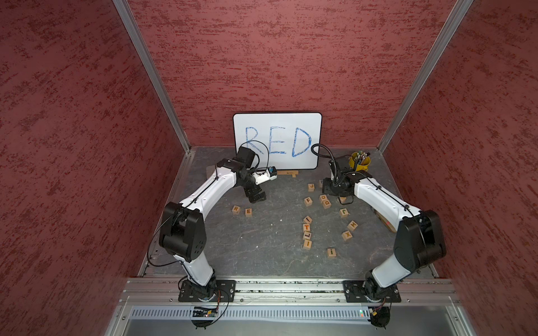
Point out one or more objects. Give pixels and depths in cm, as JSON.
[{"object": "wooden block letter R", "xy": [236, 210], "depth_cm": 94.1}, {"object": "wooden block letter X", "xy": [346, 235], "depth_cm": 86.7}, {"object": "wooden block lower I", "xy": [308, 243], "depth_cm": 84.3}, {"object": "wooden whiteboard stand", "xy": [294, 173], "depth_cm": 105.4}, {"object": "wooden block small i", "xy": [331, 252], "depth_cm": 82.3}, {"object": "wooden block letter F", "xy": [308, 202], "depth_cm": 96.7}]
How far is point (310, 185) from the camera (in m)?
1.032
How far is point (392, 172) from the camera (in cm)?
117.4
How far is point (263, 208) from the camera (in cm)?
97.7
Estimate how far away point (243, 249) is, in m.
0.856
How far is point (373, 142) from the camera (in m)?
1.245
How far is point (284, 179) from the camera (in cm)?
108.5
